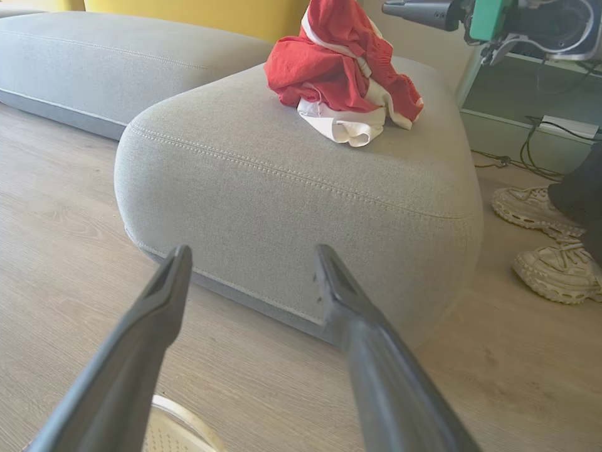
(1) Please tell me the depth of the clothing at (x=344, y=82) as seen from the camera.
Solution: 41.2 cm
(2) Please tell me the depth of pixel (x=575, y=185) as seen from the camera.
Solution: 94.1 cm
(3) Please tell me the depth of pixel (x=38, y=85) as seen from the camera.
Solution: 95.4 cm
